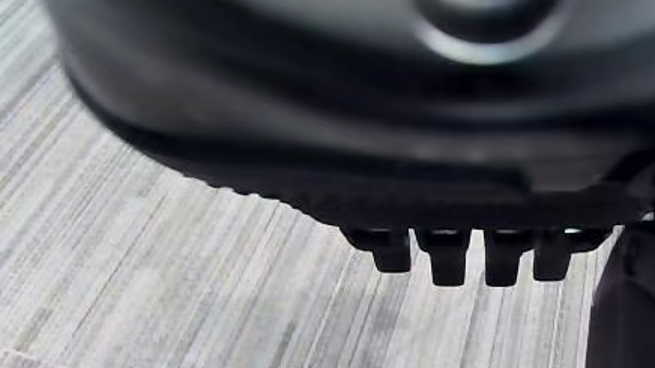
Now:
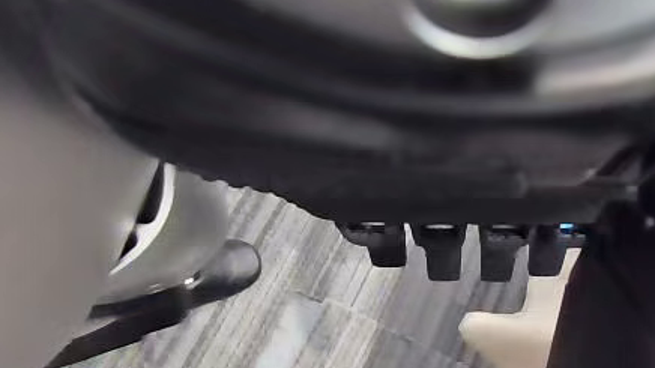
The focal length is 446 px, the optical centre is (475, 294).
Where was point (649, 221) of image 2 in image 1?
on the gripper
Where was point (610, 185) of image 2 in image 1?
on the gripper
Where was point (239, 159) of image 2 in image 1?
on the gripper
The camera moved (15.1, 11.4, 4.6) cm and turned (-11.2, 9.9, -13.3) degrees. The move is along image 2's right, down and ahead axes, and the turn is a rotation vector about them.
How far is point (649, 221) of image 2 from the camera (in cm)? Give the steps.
In image 1: it moves with the camera, so can't triangulate
Estimated depth ≈ 5.5 cm
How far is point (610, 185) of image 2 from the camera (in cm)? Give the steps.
In image 1: it moves with the camera, so can't triangulate
Estimated depth ≈ 6.1 cm
